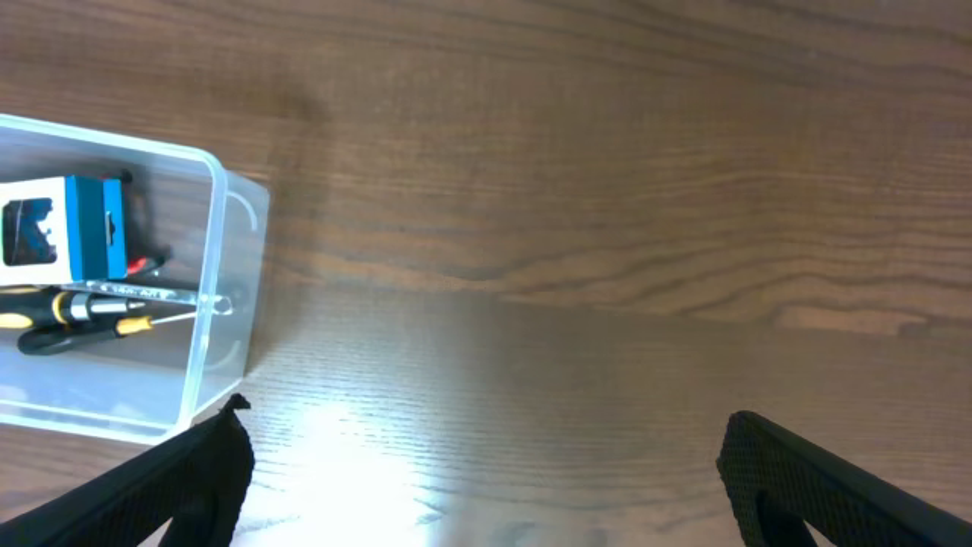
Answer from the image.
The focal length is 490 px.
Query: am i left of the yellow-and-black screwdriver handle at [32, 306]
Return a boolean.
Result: False
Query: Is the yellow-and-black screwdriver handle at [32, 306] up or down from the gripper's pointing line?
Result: Down.
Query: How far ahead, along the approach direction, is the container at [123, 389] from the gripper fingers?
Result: Roughly 24.9 centimeters.
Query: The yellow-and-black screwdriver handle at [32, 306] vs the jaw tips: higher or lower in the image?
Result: Higher.
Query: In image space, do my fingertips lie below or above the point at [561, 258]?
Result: Below.
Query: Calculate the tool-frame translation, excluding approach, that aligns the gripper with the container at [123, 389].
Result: Left by 29.5 centimeters and down by 18.3 centimeters.
